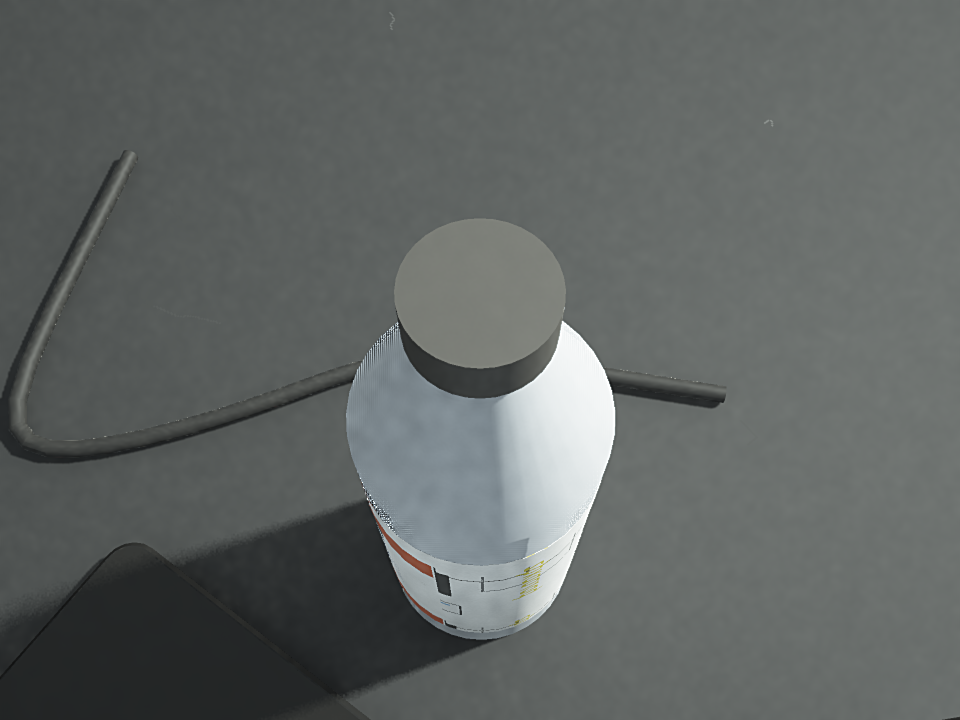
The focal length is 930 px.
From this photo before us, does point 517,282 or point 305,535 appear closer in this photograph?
point 517,282

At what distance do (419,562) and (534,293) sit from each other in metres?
0.10

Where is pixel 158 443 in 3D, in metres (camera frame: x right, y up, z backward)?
(-0.121, -0.031, -0.349)

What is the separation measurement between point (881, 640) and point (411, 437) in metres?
0.21

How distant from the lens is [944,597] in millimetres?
324

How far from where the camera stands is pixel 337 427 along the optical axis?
0.35 metres

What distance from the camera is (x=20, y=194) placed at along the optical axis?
1.304ft

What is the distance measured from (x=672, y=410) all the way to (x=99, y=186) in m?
0.26

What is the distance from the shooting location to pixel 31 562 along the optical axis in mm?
330

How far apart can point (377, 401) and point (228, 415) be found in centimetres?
16.9

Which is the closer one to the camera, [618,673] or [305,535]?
[618,673]

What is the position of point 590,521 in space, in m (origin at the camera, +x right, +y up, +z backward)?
(0.040, -0.058, -0.336)

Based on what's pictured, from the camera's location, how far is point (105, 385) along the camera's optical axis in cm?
35.9

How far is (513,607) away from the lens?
0.896 feet

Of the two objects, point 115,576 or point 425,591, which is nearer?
point 425,591

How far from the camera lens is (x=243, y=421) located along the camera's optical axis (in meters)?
0.35

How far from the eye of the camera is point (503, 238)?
0.17 meters
